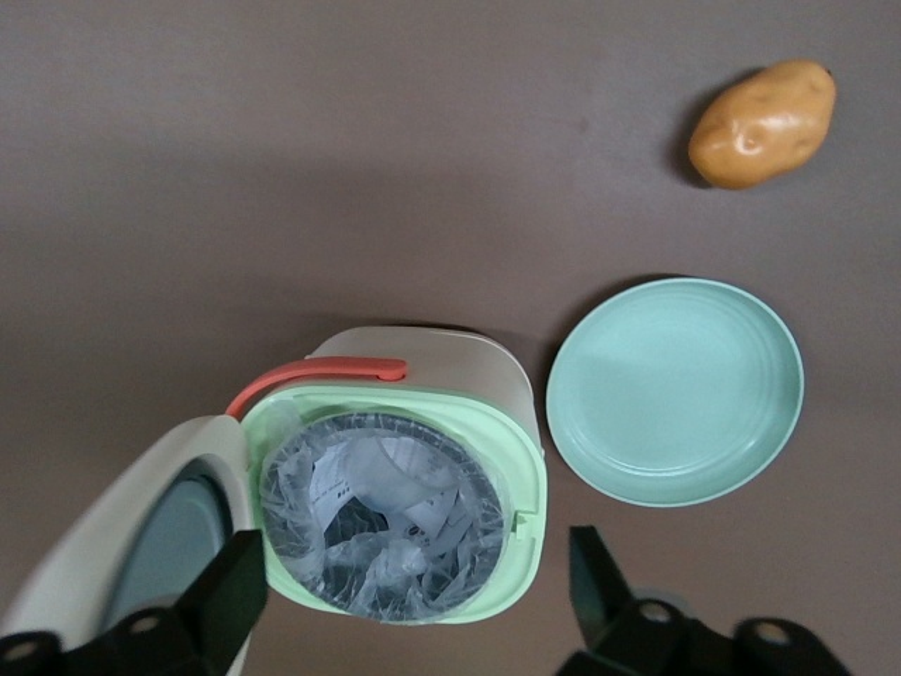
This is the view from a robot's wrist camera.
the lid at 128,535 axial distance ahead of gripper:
4.0 cm
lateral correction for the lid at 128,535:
11.2 cm left
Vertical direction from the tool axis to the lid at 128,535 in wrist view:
Down
